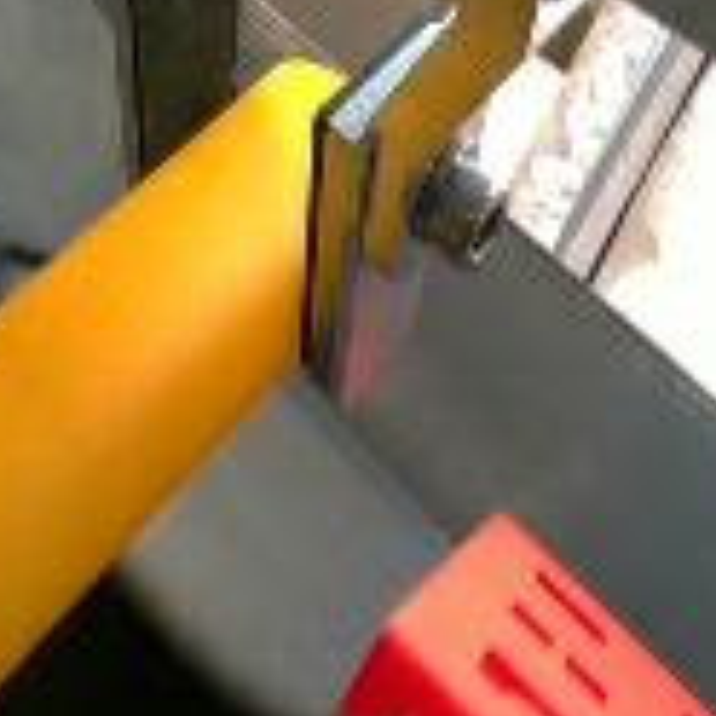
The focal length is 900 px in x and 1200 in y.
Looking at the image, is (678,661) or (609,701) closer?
(609,701)

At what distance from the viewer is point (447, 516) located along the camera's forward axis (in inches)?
22.87

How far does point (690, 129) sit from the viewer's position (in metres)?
0.647

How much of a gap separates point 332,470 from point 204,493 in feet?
0.512

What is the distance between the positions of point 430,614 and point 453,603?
25mm

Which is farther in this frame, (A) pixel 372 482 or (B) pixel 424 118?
(A) pixel 372 482

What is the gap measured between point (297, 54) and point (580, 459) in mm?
296

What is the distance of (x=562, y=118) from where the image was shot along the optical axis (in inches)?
25.72

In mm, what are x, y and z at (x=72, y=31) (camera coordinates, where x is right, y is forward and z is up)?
(-161, 496, 138)

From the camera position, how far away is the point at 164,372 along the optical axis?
0.389 feet

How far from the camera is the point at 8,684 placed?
0.176 m

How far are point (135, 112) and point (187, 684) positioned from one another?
0.252ft

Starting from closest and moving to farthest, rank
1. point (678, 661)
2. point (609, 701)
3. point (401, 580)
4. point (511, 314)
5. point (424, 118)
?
point (424, 118) → point (609, 701) → point (401, 580) → point (678, 661) → point (511, 314)

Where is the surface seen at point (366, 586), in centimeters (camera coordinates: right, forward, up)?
(0.3, 43.2, -8.2)

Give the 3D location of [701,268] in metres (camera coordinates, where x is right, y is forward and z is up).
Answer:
(0.222, 0.632, 0.043)

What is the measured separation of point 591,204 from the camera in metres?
0.645

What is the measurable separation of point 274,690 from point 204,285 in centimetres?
20.1

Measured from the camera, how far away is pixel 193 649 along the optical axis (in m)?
0.162

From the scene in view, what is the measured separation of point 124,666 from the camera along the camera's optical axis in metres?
0.166

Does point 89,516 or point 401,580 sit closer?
point 89,516

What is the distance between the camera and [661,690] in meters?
0.423

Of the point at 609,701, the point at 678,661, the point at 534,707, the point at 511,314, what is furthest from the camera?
the point at 511,314

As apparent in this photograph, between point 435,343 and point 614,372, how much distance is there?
109mm
